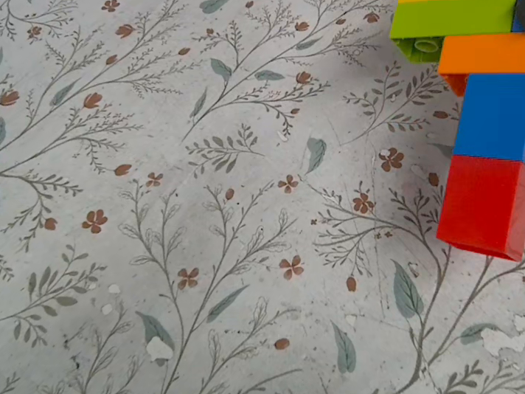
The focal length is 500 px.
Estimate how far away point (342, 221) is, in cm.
29.5
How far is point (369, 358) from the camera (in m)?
0.252
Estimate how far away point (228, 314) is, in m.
0.276
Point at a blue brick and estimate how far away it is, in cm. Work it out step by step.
Position in the image: (507, 102)
Opposite edges: (496, 158), (512, 74)
Apparent span = √((512 - 496)² + (158 - 74)²) = 86 px
Physical span ≈ 3.8 cm
Depth = focal length × physical span / apparent span = 500 × 3.8 / 86 = 22.1 cm
